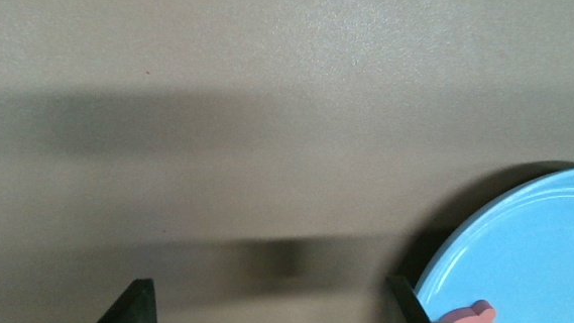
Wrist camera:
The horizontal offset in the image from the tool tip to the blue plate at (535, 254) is 5.5 inches right.
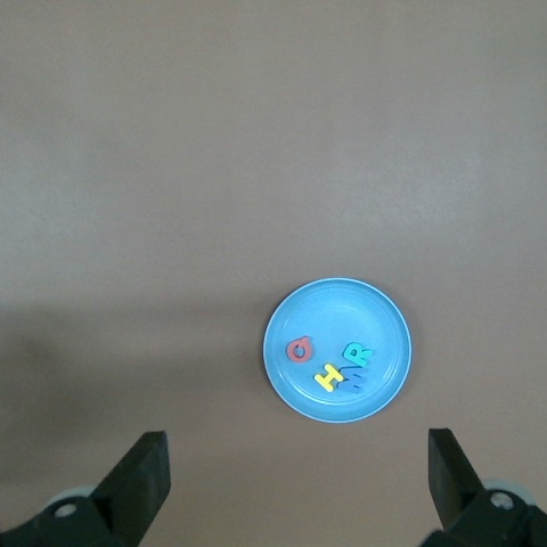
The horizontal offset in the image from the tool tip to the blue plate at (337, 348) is 1.1 inches right.
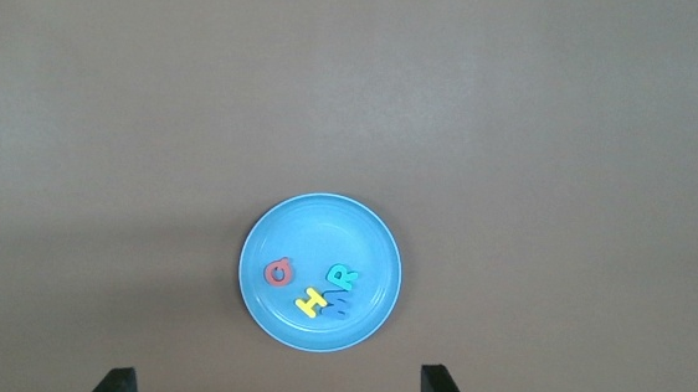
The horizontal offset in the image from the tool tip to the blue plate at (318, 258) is 0.9 inches right.
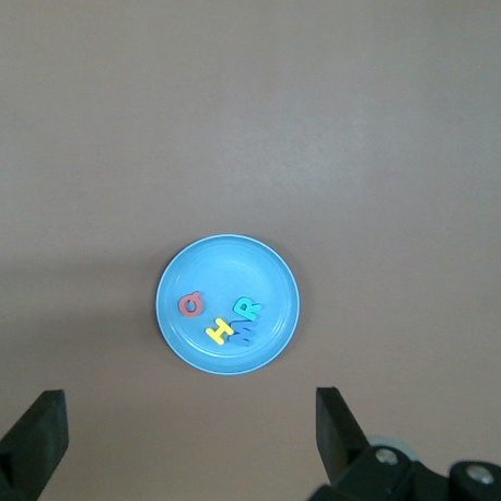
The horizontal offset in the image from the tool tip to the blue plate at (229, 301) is 1.1 inches right.
